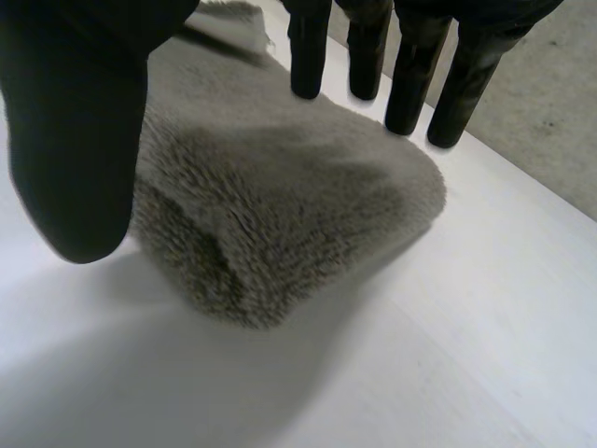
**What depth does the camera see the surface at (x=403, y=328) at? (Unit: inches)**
10.9in

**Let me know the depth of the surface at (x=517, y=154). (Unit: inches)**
23.7in

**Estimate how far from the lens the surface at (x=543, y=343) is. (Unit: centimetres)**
31.1cm

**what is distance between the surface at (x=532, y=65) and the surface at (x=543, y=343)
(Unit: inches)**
17.8in

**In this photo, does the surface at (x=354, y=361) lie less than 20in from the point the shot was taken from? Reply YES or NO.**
YES

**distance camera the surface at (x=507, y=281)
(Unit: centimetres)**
35.3cm

